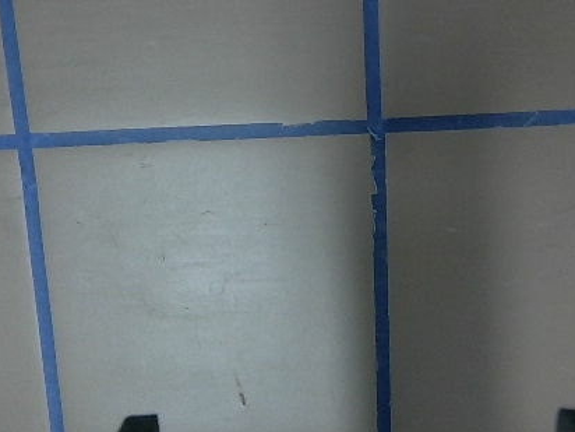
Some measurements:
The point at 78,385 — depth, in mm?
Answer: 483 mm
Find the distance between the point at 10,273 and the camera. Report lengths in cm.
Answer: 46.6 cm
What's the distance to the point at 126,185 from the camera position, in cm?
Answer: 44.9 cm
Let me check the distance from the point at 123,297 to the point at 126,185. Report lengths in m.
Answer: 0.081 m
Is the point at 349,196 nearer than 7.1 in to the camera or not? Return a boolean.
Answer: false
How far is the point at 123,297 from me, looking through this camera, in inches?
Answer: 18.4 in
